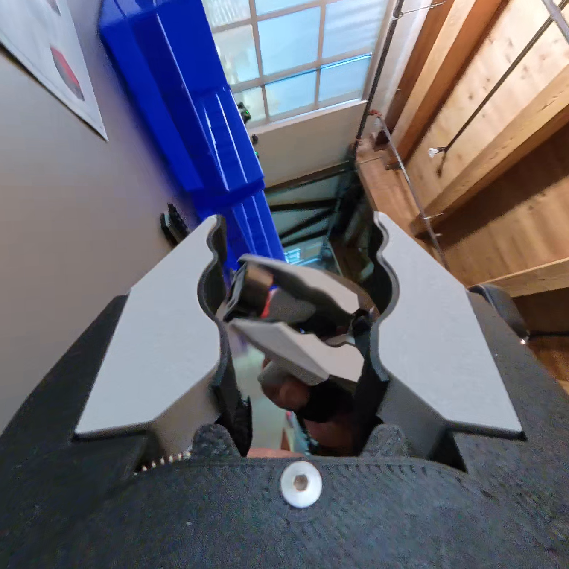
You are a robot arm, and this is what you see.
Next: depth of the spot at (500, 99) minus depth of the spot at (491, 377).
The spot at (500, 99) is farther from the camera than the spot at (491, 377) by 295.1 cm.
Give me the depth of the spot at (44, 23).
Looking through the camera, the spot at (44, 23) is about 18.2 cm away.
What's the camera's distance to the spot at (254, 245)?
The distance between the camera and the spot at (254, 245) comes out to 66.9 cm.
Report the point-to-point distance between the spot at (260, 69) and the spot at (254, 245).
Measured point to point, the spot at (260, 69) and the spot at (254, 245) are 371.0 cm apart.
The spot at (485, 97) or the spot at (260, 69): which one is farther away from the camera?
Of the spot at (485, 97) and the spot at (260, 69), the one sitting further away is the spot at (260, 69).
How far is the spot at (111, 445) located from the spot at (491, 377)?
The spot at (111, 445) and the spot at (491, 377) are 7.2 cm apart.
